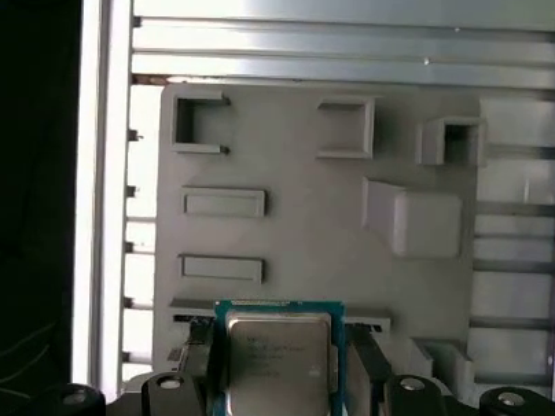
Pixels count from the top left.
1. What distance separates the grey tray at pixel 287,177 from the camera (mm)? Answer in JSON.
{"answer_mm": 373}
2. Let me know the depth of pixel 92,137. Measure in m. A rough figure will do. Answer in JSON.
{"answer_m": 0.38}
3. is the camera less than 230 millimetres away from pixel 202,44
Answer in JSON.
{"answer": false}
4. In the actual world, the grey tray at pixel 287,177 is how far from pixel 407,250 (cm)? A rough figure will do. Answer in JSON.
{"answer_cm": 15}
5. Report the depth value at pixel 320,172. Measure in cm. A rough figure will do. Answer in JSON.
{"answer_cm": 37}
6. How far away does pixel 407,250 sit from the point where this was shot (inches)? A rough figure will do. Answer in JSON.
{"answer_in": 9}
